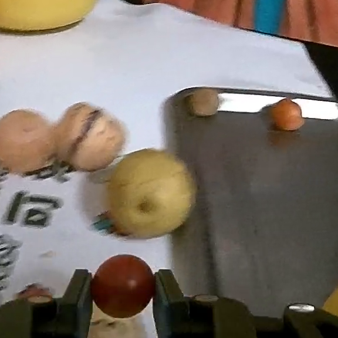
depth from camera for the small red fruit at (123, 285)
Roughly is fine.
About 143mm
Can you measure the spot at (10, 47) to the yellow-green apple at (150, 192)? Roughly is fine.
About 333mm
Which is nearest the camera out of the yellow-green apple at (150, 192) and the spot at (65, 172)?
The yellow-green apple at (150, 192)
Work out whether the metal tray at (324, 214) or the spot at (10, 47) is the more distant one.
The spot at (10, 47)
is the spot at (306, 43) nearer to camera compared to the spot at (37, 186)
No
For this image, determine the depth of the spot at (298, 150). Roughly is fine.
About 379mm
